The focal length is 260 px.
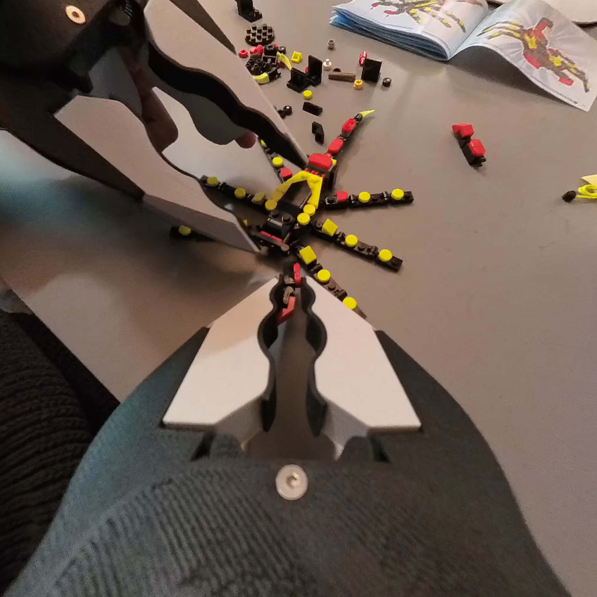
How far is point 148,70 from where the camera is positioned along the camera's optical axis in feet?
0.463

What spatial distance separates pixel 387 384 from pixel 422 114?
0.841ft

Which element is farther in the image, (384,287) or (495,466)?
(384,287)

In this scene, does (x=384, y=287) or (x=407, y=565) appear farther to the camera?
(x=384, y=287)

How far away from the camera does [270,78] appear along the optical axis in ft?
0.825

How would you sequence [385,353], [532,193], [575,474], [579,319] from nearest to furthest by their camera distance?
1. [385,353]
2. [575,474]
3. [579,319]
4. [532,193]

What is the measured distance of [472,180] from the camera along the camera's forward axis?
0.203 metres

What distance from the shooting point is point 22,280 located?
175mm

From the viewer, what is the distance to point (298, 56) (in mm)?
260

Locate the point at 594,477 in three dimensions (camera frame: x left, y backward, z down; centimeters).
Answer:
(-14.5, -13.0, 8.8)

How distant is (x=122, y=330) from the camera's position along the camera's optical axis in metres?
0.161

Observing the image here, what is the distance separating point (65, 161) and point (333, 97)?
0.225 meters

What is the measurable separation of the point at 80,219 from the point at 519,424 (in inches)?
12.28

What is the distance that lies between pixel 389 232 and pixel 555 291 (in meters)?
0.108

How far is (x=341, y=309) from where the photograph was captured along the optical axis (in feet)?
0.344

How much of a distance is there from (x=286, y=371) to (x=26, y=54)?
0.173 m

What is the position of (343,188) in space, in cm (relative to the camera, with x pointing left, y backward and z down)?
(-3.4, -20.2, -8.4)

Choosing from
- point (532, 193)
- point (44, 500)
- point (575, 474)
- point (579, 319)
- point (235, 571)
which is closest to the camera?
point (235, 571)

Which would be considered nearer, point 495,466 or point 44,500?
point 495,466

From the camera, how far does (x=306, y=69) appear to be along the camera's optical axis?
0.833 ft

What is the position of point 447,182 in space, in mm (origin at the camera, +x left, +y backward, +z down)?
(-113, -203, -88)

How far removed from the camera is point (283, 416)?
0.142m

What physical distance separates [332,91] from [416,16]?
128 mm
